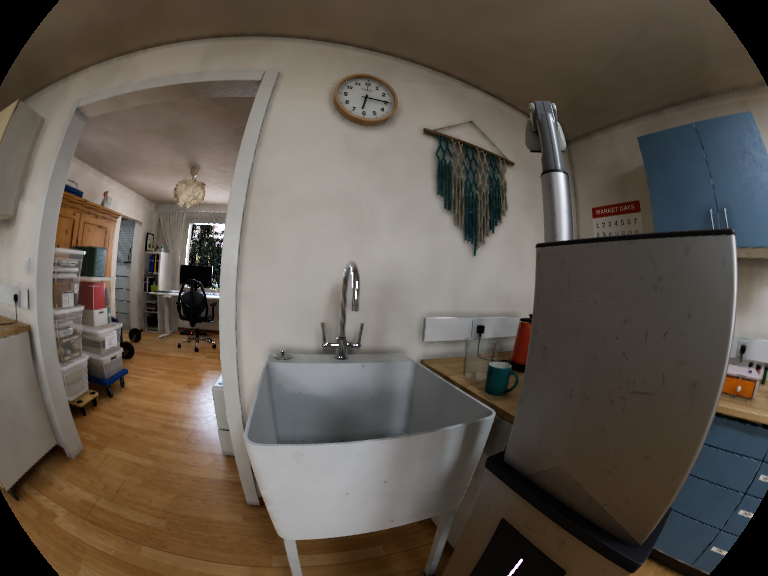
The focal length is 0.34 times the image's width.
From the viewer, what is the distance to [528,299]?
136.8 cm

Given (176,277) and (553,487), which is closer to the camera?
(553,487)

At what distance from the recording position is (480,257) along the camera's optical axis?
48.51 inches

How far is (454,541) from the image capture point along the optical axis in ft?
2.208

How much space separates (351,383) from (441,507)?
20.87 inches

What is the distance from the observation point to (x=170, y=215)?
3680mm

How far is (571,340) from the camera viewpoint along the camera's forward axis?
210 millimetres

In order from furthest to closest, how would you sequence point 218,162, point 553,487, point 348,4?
1. point 218,162
2. point 348,4
3. point 553,487

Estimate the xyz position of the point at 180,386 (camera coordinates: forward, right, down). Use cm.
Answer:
(192.8, -203.4, 98.4)

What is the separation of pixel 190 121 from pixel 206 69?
1.081m

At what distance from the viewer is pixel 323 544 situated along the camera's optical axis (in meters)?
0.729

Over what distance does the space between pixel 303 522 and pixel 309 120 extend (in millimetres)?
1359

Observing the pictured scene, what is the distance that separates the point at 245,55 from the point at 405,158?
999 mm

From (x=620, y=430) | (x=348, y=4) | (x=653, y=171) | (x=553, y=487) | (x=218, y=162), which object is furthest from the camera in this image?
(x=218, y=162)

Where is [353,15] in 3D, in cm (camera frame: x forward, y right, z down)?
(73.8, -14.3, -127.4)

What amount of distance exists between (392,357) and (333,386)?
0.264 m

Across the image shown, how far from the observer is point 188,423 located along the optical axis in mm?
1408

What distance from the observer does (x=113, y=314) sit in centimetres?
242.8

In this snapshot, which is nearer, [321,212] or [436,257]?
[321,212]

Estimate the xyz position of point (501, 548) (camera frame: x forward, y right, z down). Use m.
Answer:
(0.197, 0.156, 0.346)

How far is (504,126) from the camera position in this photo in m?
1.289

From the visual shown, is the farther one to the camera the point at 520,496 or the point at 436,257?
the point at 436,257

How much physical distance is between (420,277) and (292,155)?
75.0 cm
